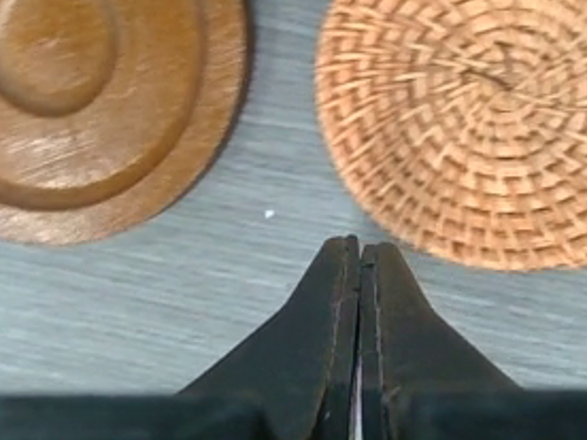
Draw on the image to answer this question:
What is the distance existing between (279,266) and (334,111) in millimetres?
46

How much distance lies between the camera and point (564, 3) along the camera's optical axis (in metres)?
0.20

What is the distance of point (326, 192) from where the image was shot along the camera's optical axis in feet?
0.74

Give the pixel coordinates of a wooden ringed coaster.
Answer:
(49, 32)

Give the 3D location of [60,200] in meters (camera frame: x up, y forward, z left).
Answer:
(0.005, 0.230, 0.062)

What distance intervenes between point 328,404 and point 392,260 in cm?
5.4

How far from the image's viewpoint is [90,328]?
0.25m

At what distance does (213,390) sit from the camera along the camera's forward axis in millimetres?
83

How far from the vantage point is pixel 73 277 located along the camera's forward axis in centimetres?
24.5

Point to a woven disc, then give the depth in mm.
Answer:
(513,79), 204 mm

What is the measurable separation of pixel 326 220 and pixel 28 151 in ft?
0.27

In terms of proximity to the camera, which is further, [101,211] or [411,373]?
[101,211]

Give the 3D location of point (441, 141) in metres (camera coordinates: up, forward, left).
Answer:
(0.020, 0.211, -0.038)

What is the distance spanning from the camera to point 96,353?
0.814 feet

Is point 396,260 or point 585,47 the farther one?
point 585,47

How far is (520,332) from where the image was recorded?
22.1cm

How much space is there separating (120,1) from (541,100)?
0.365ft

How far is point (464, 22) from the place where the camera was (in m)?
0.20

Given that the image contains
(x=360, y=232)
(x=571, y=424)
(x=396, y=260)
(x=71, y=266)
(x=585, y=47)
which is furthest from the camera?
(x=71, y=266)
